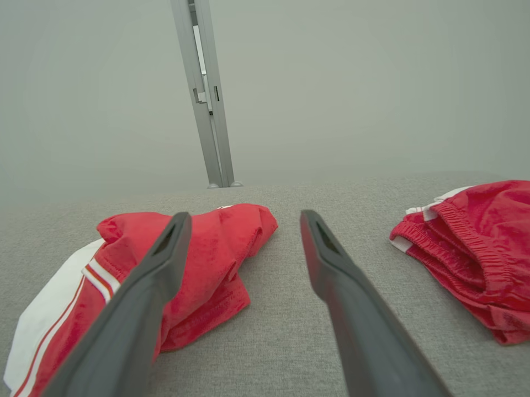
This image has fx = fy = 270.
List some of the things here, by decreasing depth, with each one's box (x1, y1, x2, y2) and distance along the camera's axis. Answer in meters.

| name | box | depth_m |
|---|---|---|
| metal profile post | [194, 0, 242, 187] | 0.752 |
| metal profile post | [171, 0, 229, 188] | 0.603 |
| red and white garment | [4, 204, 277, 397] | 0.205 |

